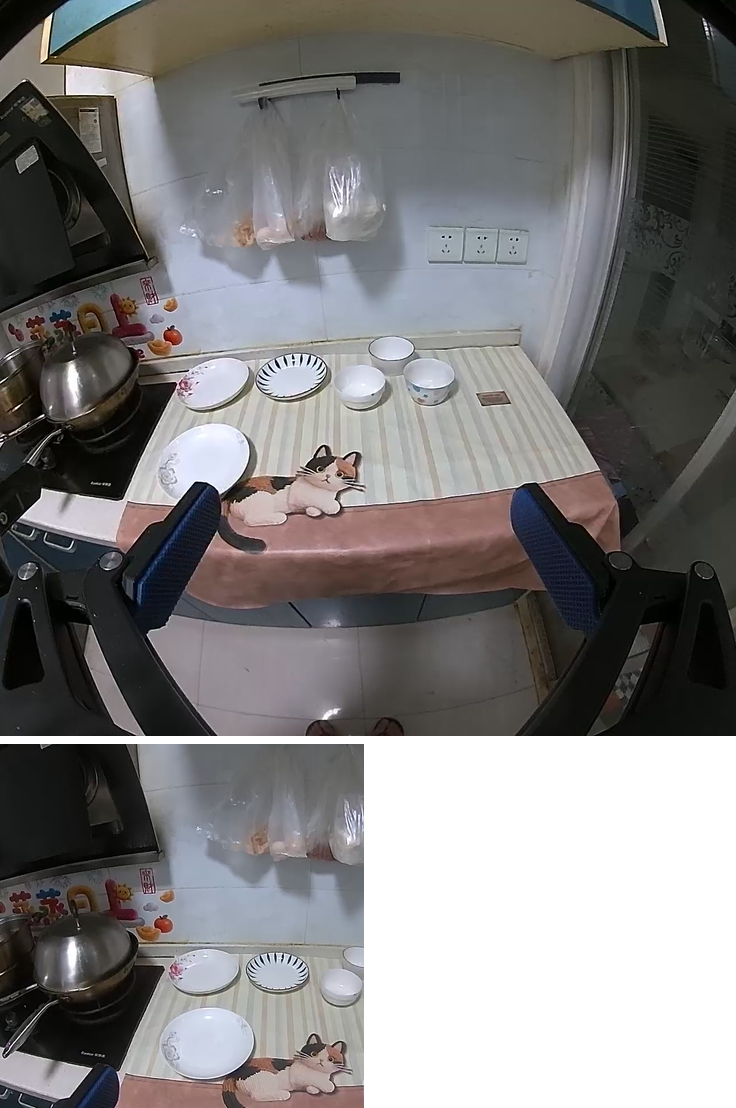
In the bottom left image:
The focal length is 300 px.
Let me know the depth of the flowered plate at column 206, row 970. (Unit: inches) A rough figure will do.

35 in

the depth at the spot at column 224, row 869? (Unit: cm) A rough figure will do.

81 cm

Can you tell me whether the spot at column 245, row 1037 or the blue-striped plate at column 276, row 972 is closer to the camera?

the spot at column 245, row 1037

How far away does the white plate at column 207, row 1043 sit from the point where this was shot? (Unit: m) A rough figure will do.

0.63 m

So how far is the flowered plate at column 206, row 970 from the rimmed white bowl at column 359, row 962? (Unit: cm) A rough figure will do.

45 cm

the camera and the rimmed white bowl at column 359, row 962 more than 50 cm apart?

yes

